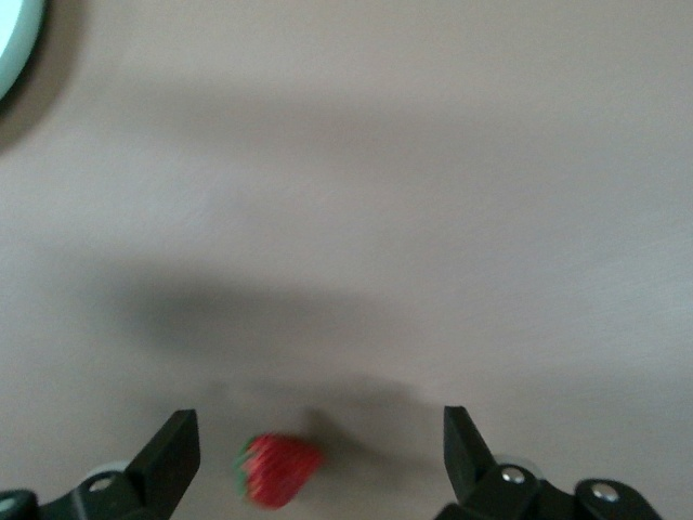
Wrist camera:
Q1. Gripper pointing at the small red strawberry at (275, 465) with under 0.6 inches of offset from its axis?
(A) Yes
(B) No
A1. B

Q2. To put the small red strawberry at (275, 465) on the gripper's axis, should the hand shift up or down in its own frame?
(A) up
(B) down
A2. B

